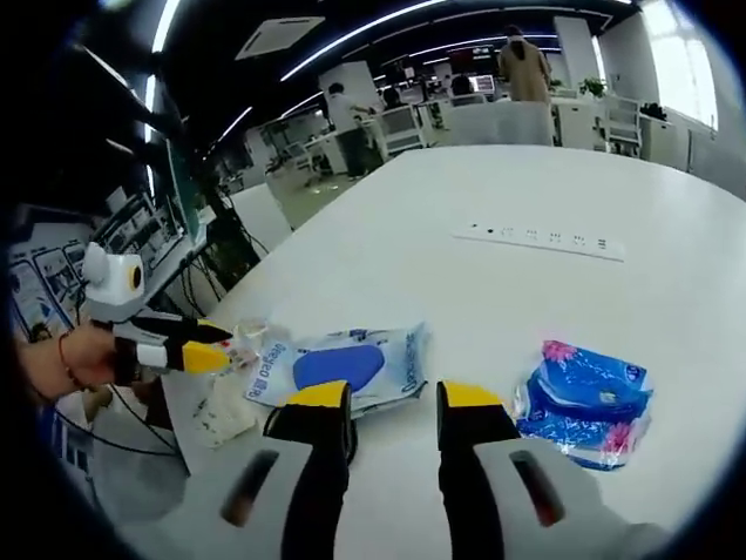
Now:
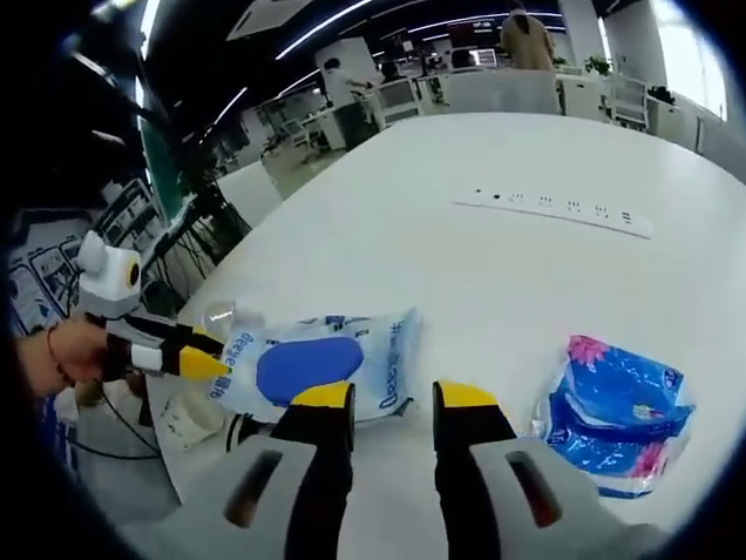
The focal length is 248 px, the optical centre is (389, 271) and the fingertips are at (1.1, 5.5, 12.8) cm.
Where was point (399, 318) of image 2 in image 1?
[412, 330]
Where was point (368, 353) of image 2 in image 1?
[389, 358]
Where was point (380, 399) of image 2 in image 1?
[402, 386]
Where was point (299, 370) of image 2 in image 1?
[329, 373]
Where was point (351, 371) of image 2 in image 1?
[374, 372]
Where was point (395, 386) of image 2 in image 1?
[413, 376]
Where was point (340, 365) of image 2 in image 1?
[365, 368]
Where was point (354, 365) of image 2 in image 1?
[377, 367]
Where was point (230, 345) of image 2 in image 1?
[265, 353]
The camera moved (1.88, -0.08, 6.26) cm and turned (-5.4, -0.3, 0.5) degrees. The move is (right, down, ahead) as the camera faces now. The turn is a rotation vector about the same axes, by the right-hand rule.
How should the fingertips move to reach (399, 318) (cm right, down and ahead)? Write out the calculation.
Match in image 1: (412, 330)
Lens distortion: too large to triangulate
Estimated depth ≈ 21.6 cm
Right of the camera = (x − centre x) × depth / focal length = (399 − 389) × 21.6 / 248 = 0.9 cm
Down from the camera = (y − centre y) × depth / focal length = (318 − 271) × 21.6 / 248 = 4.1 cm
Offset = (right, down, depth) − fingertips = (0.9, 4.1, 21.6) − (1.1, 5.5, 12.8) = (-0.2, -1.4, 8.8) cm
Between the fingers? no
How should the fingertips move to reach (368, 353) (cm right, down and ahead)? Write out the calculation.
Match in image 1: (389, 358)
Lens distortion: small
Without the rotation = (389, 358) rotated by (5.4, 0.3, -0.5) degrees = (391, 333)
Disparity in x = 391 − 368 = 23 px
Pixels from centre = 391 − 389 = 2 px
Depth = (focal length × move right − pixels from centre × move ahead) / disparity = (248 × 1.88 − 2 × 6.26) / 23 = (466.24 − 12.52) / 23 = 453.72 / 23 = 19.7 cm
Right of the camera ≈ -1.7 cm
Down from the camera ≈ 6.9 cm
Offset = (right, down, depth) − fingertips = (-1.7, 6.9, 19.7) − (1.1, 5.5, 12.8) = (-2.8, 1.4, 6.9) cm
Between the fingers? no
